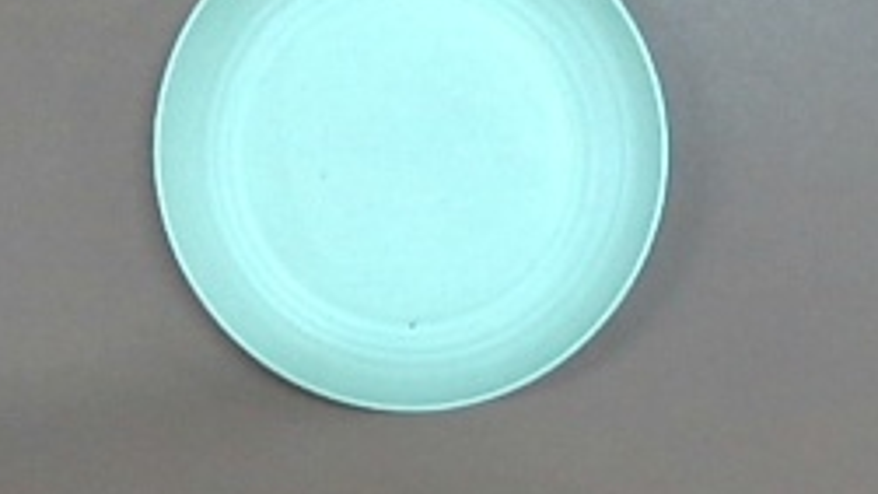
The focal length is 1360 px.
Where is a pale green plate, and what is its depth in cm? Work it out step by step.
Pixel: (411, 106)
Endpoints: (155, 150), (666, 150)
Size in the image = 666 - 155 = 511 px
Physical size ~ 22.4 cm
Distance from the camera = focal length * physical size / size in the image = 1360 * 22.4 / 511 = 59.6 cm
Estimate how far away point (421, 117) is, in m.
0.606
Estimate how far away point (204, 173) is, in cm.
60.0
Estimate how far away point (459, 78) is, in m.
0.604
